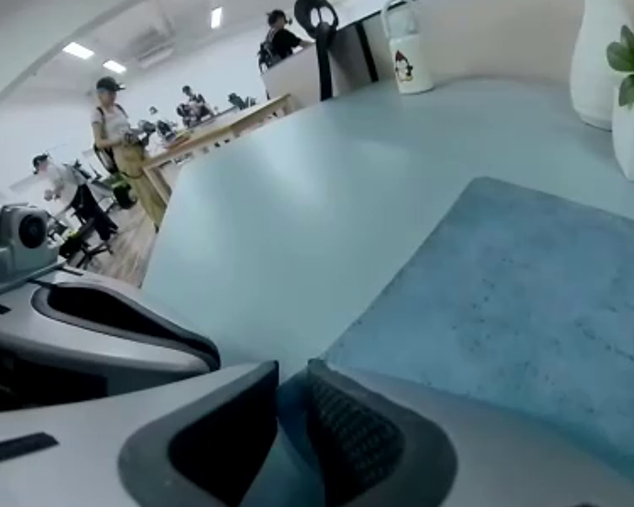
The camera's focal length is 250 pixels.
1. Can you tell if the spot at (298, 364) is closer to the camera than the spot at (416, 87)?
Yes.
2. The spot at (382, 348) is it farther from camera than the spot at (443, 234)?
No.
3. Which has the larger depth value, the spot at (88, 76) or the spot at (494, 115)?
The spot at (88, 76).
